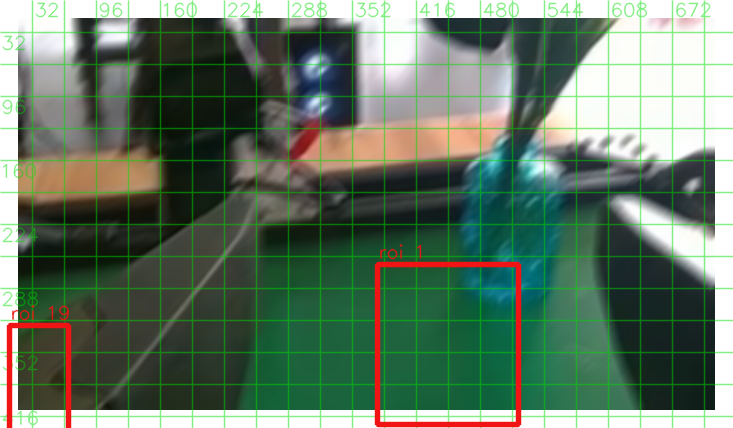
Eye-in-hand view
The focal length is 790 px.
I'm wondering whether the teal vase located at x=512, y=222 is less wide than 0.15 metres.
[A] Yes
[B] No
[A] Yes
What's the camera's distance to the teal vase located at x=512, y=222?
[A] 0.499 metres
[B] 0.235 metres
[A] 0.499 metres
